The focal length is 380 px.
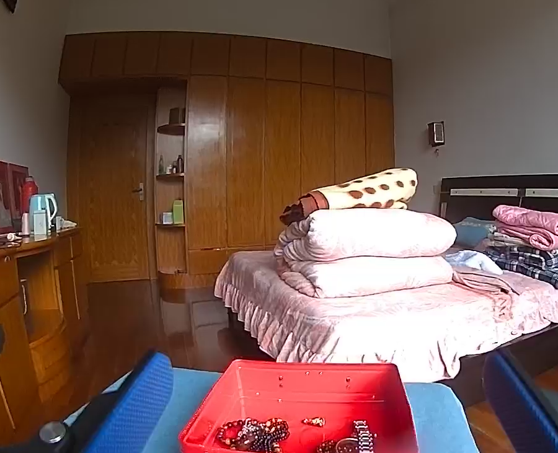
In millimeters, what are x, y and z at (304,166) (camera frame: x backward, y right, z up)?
(-3870, 250, 615)

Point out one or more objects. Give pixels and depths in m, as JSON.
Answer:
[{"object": "bed", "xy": [420, 318], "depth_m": 1.183}, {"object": "wooden wardrobe", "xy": [265, 150], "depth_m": 3.751}, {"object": "jewelry", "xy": [274, 436], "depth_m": 0.426}]

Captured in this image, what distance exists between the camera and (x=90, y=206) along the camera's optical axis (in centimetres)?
383.4

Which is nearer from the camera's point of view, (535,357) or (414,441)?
(414,441)

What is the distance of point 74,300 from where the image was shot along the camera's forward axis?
7.268 feet

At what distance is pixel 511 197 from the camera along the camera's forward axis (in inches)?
100.54

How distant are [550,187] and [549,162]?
0.200m

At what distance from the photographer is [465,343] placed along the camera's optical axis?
3.969 ft

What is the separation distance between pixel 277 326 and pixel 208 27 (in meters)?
3.290

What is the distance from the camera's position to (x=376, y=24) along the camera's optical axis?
404.7 cm

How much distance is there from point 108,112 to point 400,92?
326.9 centimetres

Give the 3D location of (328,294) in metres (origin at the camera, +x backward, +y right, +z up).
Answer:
(-1.334, 0.176, -0.242)

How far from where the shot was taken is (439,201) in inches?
135.27

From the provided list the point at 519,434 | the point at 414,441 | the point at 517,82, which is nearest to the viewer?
the point at 519,434

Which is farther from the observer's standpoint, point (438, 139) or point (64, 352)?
point (438, 139)

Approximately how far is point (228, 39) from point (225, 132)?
3.308ft

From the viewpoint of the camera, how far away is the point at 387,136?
4130mm

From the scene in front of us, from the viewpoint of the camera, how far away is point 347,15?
3.925m
